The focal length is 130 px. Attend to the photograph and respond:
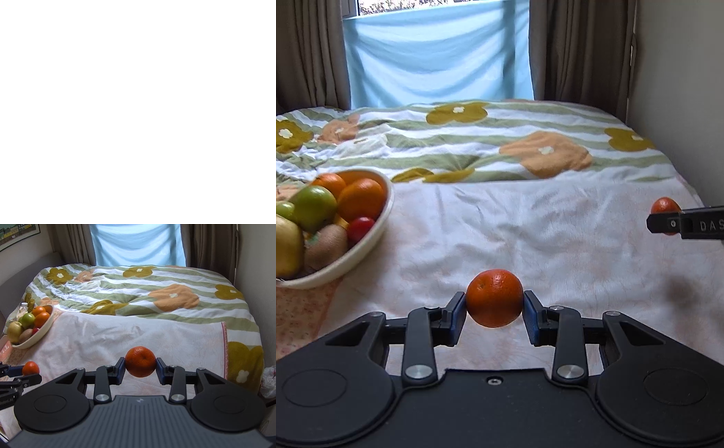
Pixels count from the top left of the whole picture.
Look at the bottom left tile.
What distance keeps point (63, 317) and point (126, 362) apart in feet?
1.035

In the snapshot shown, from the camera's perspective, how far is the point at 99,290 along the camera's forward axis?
0.884 metres

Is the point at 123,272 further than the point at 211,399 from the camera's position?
Yes

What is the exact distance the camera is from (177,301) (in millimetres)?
646

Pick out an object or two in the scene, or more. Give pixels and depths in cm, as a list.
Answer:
- bed (120,334): 26.5 cm

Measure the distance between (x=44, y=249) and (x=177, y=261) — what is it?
1761 mm

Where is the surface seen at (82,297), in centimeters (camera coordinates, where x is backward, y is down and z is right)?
(-84.8, -23.9, -42.0)

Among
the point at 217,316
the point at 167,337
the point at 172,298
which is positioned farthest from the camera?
the point at 172,298

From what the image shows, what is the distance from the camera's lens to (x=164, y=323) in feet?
0.902

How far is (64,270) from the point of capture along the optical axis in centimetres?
116.9

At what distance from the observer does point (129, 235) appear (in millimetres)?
1181

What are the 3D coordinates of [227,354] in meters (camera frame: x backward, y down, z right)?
(-0.185, 0.043, 0.155)

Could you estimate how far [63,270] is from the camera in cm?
116.9

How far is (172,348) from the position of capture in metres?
0.222

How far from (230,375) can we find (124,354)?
0.357m

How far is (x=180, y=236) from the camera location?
105.3 cm

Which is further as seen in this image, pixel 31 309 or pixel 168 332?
pixel 31 309

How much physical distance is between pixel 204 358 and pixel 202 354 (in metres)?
0.011
